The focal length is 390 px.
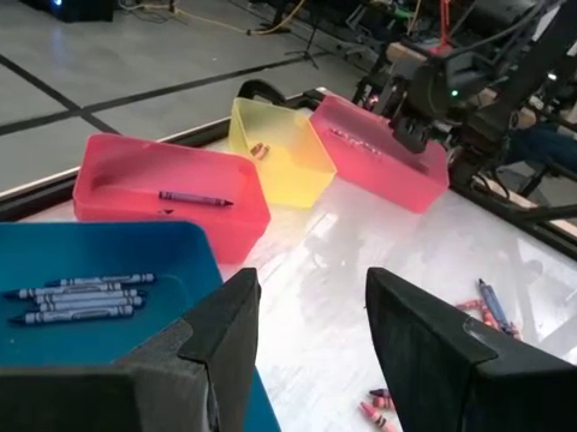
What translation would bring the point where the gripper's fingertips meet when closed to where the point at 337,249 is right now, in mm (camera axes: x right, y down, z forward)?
(57, 24, 410)

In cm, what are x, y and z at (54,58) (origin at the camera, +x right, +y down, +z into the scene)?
(-132.1, -89.2, 214.2)

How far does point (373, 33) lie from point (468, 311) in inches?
135.32

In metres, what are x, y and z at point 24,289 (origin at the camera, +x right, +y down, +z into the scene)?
(-0.217, 0.061, 0.310)

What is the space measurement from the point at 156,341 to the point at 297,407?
30.4 cm

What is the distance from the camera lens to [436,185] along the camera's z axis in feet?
2.081

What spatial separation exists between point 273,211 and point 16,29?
2.594 metres

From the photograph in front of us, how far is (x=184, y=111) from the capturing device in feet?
7.168

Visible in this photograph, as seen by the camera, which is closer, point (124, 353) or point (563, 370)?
point (563, 370)

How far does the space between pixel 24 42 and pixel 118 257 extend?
250.2cm

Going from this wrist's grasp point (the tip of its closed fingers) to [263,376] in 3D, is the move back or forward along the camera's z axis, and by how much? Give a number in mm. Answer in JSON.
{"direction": "forward", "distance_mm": 234}

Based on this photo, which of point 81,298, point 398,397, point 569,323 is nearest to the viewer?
point 398,397

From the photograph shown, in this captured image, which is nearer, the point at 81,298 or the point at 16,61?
the point at 81,298

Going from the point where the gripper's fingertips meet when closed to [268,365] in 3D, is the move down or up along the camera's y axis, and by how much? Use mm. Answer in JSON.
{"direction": "down", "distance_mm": 116}

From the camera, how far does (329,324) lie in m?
0.415

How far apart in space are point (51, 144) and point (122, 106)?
0.490 meters

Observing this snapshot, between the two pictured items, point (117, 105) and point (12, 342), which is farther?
point (117, 105)

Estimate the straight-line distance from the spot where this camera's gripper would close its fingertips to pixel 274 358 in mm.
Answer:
276

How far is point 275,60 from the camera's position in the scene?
3.379 metres

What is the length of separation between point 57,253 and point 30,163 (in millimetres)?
1451

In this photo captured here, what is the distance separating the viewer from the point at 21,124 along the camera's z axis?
64.65 inches

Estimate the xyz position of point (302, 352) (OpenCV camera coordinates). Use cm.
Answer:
(1.3, 13.2, 37.6)

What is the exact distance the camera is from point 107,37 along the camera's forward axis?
2608 millimetres

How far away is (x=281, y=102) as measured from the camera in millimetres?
741

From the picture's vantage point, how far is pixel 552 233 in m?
0.763

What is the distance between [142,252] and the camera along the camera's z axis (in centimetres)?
35.2

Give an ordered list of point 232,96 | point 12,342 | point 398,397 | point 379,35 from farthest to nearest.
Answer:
point 379,35 > point 232,96 > point 12,342 > point 398,397
